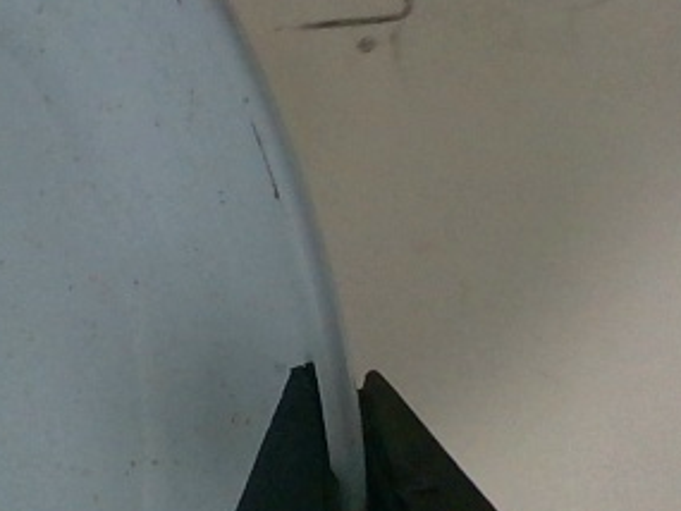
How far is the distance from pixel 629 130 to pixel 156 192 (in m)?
0.186

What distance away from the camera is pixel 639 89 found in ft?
0.876

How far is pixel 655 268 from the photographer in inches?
10.37

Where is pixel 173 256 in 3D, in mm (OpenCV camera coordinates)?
(-20, 0, 114)

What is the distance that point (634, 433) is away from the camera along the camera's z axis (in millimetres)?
262

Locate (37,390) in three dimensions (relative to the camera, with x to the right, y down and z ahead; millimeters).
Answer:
(-41, 18, 125)

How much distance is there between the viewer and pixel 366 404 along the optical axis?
0.306 ft

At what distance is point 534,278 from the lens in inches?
10.64

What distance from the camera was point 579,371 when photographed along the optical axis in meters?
0.266

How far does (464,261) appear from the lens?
0.274 meters

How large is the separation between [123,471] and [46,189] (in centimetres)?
3.8

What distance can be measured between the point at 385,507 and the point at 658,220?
0.647ft

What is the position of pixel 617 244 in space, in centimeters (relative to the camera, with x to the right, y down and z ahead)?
(7.3, -0.3, 26.6)

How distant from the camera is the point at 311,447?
0.087 metres

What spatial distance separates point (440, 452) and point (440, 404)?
0.187 m

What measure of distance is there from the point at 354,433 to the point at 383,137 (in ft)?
0.656

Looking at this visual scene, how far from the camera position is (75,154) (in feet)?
0.386
